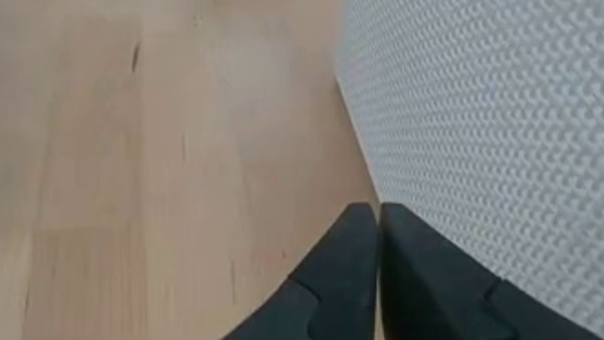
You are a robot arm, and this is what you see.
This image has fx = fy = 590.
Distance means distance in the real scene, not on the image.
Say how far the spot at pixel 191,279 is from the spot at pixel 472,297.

201 mm

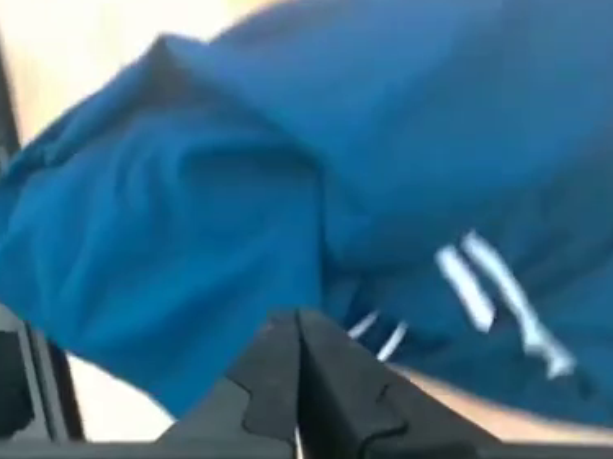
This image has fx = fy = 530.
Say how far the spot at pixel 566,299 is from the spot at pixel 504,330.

33 mm

